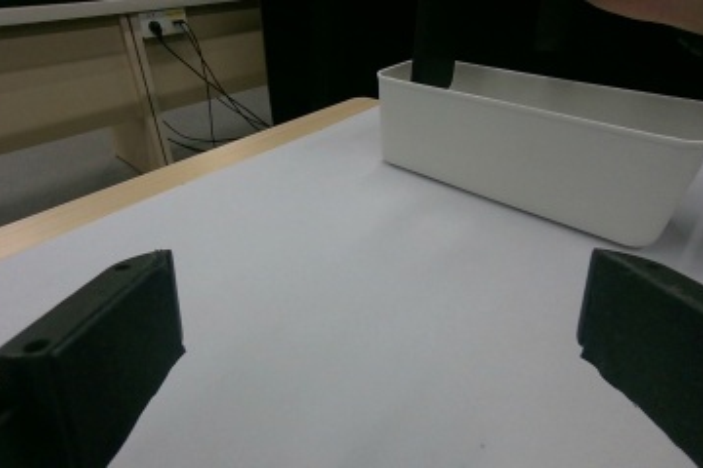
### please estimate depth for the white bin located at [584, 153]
I'd estimate 316 millimetres.

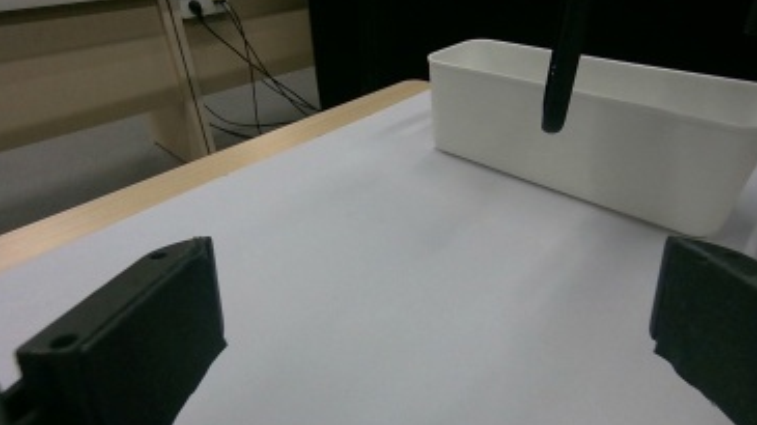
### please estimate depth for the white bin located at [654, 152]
I'd estimate 324 millimetres.

